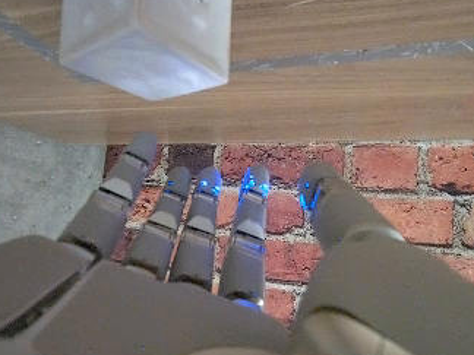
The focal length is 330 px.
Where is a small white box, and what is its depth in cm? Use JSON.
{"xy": [145, 9], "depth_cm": 11.2}
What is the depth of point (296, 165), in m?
0.494
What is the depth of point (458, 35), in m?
0.199
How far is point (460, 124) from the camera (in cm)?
36.9
